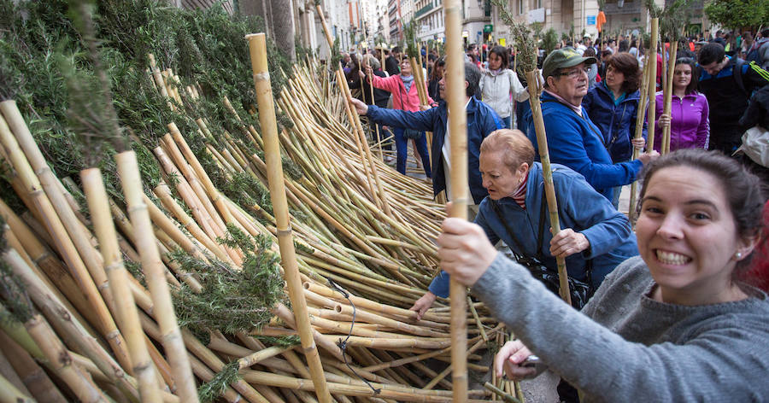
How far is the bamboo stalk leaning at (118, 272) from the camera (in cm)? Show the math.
Edges: (86, 169), (153, 402)
Real size ≈ 38.0 cm
Apparent size = √((153 - 86)² + (402 - 169)²) = 242 px
Focal length ≈ 470 px
Distance = focal length × real size / apparent size = 470 × 38.0 / 242 = 73.8 cm
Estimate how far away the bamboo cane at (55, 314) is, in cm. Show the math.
Edges: (0, 242), (138, 402)
Real size ≈ 43.4 cm
Apparent size = √((138 - 0)² + (402 - 242)²) = 211 px
Distance = focal length × real size / apparent size = 470 × 43.4 / 211 = 96.7 cm
